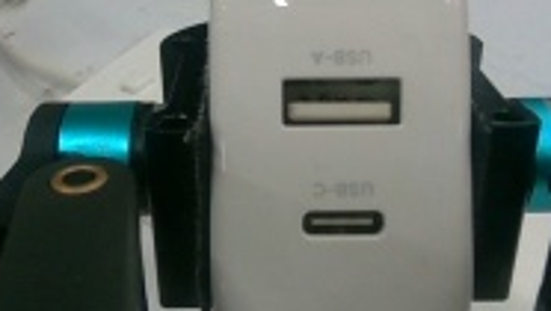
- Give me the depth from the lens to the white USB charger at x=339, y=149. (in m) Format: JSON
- {"value_m": 0.091}
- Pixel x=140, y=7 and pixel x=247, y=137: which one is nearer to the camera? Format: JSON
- {"value": "pixel x=247, y=137"}
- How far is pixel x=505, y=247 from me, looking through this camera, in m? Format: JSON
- {"value_m": 0.096}
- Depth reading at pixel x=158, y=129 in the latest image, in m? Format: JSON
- {"value_m": 0.088}
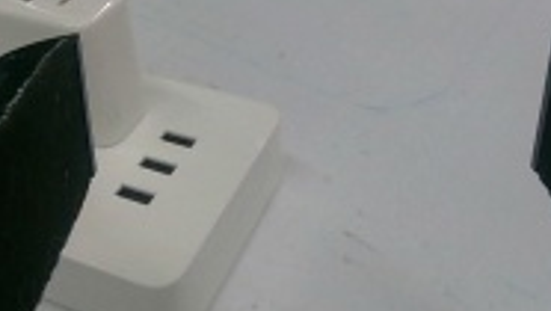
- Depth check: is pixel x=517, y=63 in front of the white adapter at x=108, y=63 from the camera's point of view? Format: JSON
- {"value": false}
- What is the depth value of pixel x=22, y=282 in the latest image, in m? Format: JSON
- {"value_m": 0.085}
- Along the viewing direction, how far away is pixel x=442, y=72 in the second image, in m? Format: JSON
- {"value_m": 0.296}
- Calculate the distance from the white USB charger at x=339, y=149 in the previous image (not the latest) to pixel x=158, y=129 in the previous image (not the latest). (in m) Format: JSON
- {"value_m": 0.025}
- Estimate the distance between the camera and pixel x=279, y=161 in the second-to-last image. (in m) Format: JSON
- {"value_m": 0.091}
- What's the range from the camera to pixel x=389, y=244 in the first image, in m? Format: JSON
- {"value_m": 0.092}
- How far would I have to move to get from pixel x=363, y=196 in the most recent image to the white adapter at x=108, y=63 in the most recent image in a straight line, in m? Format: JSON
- {"value_m": 0.104}
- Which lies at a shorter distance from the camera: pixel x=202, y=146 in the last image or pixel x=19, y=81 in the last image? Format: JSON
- {"value": "pixel x=19, y=81 in the last image"}
